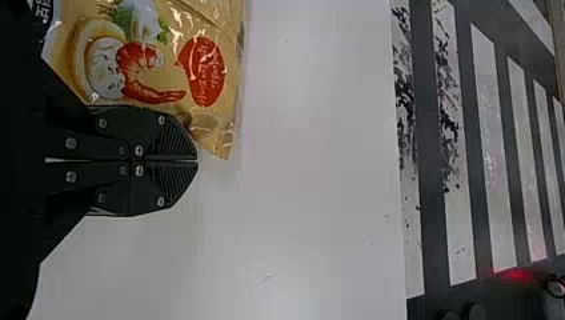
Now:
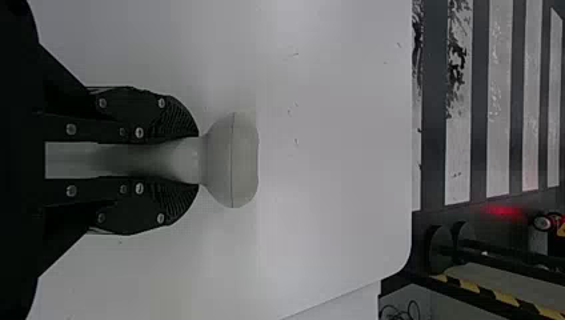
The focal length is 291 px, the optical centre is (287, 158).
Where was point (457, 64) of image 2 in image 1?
[451, 138]
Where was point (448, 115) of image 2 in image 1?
[445, 189]
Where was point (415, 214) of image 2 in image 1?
[418, 298]
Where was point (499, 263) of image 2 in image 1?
out of view
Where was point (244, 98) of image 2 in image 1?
out of view
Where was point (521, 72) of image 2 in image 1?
[513, 140]
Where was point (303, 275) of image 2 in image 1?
out of view
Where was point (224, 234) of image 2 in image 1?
out of view
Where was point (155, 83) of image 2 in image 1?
out of view
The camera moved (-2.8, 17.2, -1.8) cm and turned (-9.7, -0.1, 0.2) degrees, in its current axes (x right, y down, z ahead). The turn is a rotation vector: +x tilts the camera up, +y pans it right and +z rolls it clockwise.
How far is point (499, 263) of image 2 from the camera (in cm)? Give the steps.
Same point in image 1: out of view, so can't triangulate
Depth by eye ≈ 166.6 cm
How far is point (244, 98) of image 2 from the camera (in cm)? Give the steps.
Same point in image 1: out of view, so can't triangulate
Depth by eye ≈ 25.4 cm
